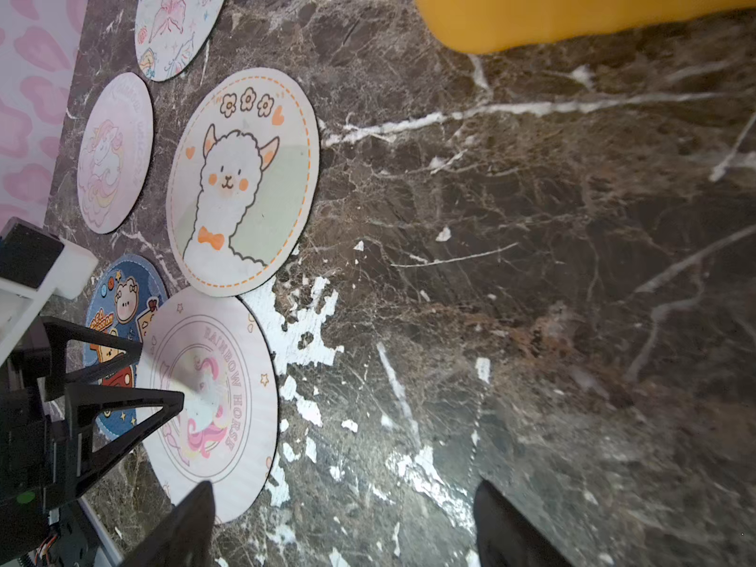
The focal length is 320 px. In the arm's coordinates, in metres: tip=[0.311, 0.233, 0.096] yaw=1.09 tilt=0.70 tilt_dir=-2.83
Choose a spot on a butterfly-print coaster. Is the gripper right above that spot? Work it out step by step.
Butterfly-print coaster: at (171, 34)
Spot straight below the gripper: (435, 387)
Gap right in the image ≈ -0.275 m
Gap up in the image ≈ 0.292 m
Image right, in the arm's axes = (cos(yaw), sin(yaw)) = (cos(1.09), sin(1.09)) = (0.462, 0.887)
Image up, in the arm's axes = (-sin(yaw), cos(yaw)) = (-0.887, 0.462)
Move = gap right × image right + gap up × image up = -0.275 × (0.462, 0.887) + 0.292 × (-0.887, 0.462) = (-0.386, -0.109) m
Target = tip + move = (0.311, 0.233) + (-0.386, -0.109) = (-0.075, 0.124) m
Length of the move = √((-0.386)² + (-0.109)²) = 0.401 m
Lined up (within 0.02 m)? 0.401 ≥ 0.02, so no
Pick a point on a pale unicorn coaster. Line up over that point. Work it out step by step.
Pale unicorn coaster: at (114, 152)
Spot straight below the gripper: (435, 387)
Gap right in the image ≈ -0.375 m
Gap up in the image ≈ 0.194 m
Image right, in the arm's axes = (cos(yaw), sin(yaw)) = (cos(1.09), sin(1.09)) = (0.462, 0.887)
Image up, in the arm's axes = (-sin(yaw), cos(yaw)) = (-0.887, 0.462)
Move = gap right × image right + gap up × image up = -0.375 × (0.462, 0.887) + 0.194 × (-0.887, 0.462) = (-0.345, -0.243) m
Target = tip + move = (0.311, 0.233) + (-0.345, -0.243) = (-0.034, -0.010) m
Length of the move = √((-0.345)² + (-0.243)²) = 0.422 m
Lined up before moving (within 0.02 m)? 0.422 ≥ 0.02, so no
